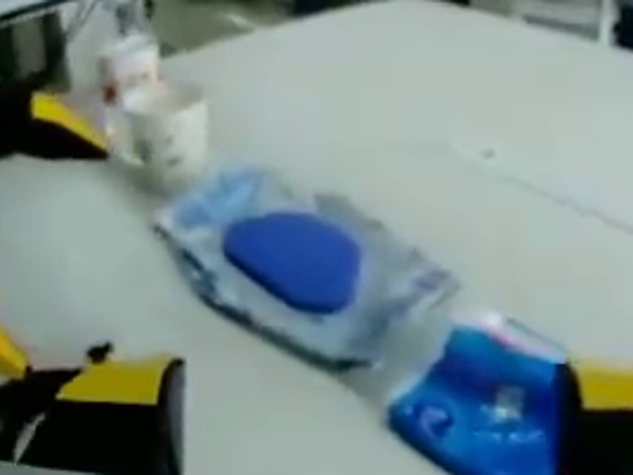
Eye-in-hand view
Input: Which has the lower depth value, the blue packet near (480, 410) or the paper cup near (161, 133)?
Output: the blue packet
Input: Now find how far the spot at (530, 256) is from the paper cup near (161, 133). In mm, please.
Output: 299 millimeters
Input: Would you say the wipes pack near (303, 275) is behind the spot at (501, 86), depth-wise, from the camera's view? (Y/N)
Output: N
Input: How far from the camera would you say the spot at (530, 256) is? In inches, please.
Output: 13.8 inches
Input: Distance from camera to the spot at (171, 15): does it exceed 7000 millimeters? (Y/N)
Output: N
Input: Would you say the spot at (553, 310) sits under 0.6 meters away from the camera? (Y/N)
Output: Y
